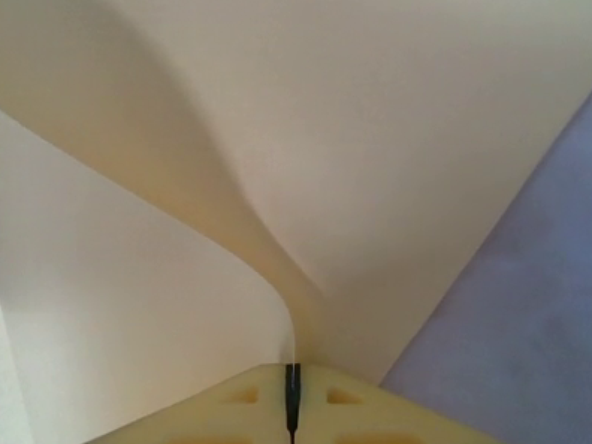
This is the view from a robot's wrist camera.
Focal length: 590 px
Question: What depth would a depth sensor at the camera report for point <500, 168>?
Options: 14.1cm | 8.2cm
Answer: 8.2cm

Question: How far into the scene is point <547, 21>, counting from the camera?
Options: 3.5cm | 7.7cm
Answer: 7.7cm

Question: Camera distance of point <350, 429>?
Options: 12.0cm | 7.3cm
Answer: 7.3cm

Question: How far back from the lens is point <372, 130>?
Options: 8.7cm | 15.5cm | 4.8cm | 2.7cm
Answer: 8.7cm

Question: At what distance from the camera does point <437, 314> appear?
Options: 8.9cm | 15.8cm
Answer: 8.9cm

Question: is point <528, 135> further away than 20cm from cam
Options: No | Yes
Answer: No

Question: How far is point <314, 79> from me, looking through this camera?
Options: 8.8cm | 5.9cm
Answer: 8.8cm

